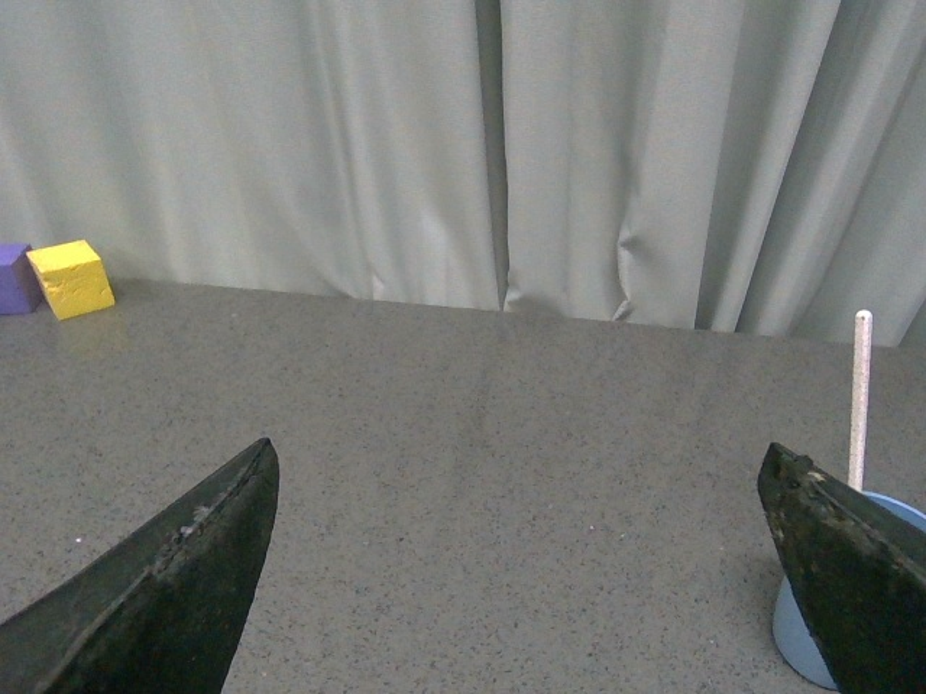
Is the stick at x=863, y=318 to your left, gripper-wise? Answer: Nope.
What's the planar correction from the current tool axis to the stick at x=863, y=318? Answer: 19.4 centimeters to the right / 6.2 centimeters down.
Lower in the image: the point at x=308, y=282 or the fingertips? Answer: The fingertips.
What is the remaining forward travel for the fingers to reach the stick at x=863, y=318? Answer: 18.2 centimeters.
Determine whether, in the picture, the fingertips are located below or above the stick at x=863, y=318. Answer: Below.
